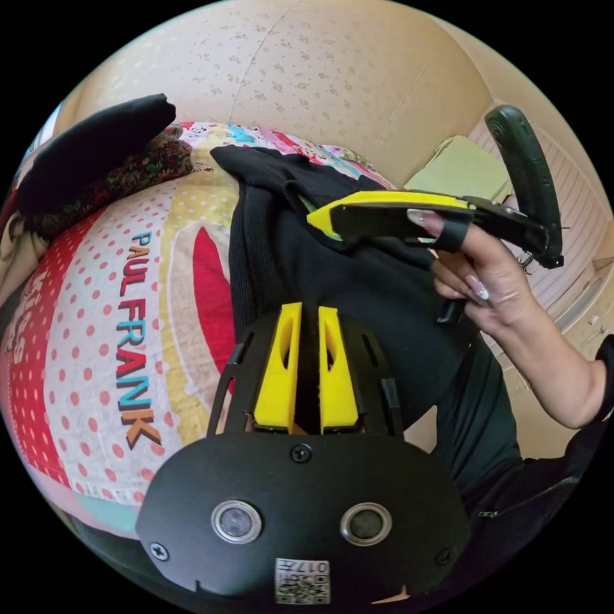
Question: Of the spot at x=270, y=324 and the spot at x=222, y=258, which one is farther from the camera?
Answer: I think the spot at x=222, y=258.

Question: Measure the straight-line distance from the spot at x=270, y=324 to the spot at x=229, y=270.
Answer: My estimate is 78 millimeters.

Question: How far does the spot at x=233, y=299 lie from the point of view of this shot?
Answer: Close to 131 millimeters.

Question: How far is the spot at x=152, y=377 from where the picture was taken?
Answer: Approximately 82 millimeters.

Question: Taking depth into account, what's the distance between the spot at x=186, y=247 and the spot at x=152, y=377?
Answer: I'd say 120 millimeters.

